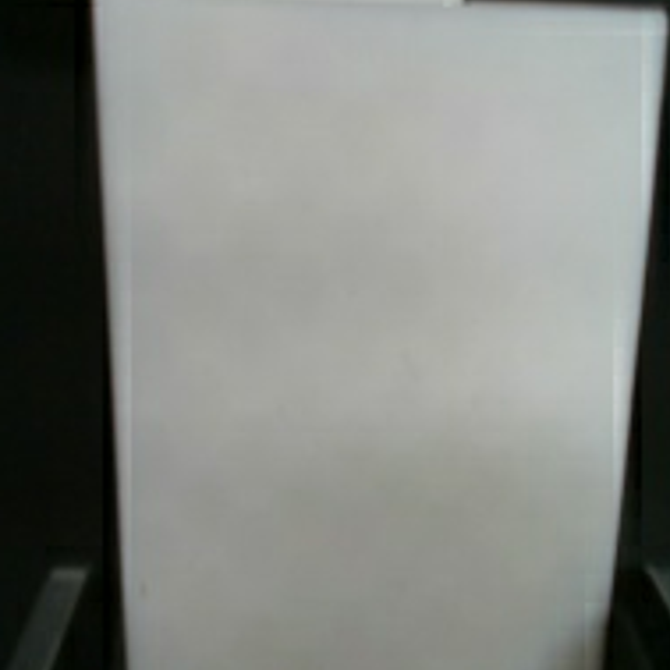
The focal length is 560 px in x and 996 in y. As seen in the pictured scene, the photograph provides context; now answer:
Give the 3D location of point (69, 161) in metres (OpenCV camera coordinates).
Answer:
(-0.101, -0.037, 0.214)

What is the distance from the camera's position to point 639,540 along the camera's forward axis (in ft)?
0.852

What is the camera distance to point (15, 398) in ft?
0.745

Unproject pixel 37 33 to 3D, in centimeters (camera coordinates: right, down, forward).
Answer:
(-10.9, -6.2, 20.5)

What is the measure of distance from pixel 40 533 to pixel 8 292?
59 millimetres

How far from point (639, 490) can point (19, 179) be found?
0.892 ft

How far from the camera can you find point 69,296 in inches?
8.76

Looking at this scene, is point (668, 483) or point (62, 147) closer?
point (62, 147)

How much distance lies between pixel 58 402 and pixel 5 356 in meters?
0.022

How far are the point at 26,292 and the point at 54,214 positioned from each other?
22mm

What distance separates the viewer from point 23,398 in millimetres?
227

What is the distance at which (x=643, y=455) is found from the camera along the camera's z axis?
253 millimetres

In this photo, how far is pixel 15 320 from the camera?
0.729 feet

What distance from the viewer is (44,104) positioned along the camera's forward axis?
8.26 inches

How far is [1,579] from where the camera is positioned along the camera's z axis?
239mm

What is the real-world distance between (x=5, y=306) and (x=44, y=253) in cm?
2.0

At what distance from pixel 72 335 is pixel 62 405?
0.018 meters

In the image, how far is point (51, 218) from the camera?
0.217 metres

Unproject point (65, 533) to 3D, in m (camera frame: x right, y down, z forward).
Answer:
(-0.114, 0.047, 0.239)
